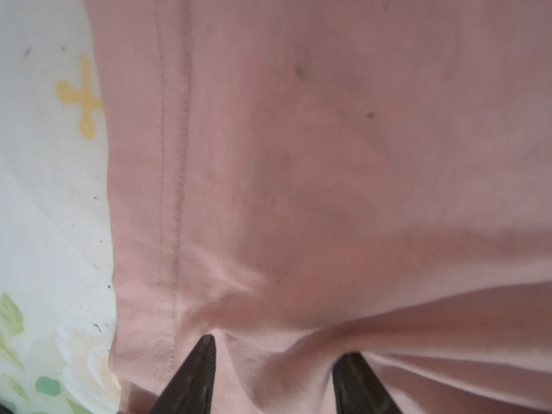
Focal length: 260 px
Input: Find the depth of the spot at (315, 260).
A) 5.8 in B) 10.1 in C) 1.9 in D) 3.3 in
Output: D) 3.3 in
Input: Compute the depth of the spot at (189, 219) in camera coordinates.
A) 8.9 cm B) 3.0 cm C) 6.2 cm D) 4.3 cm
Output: A) 8.9 cm
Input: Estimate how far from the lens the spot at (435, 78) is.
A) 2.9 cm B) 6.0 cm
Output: B) 6.0 cm
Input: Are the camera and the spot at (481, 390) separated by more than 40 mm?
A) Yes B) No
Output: A) Yes
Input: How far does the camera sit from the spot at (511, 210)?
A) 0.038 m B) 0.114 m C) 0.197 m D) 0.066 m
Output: D) 0.066 m
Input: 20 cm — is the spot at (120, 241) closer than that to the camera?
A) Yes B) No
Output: A) Yes
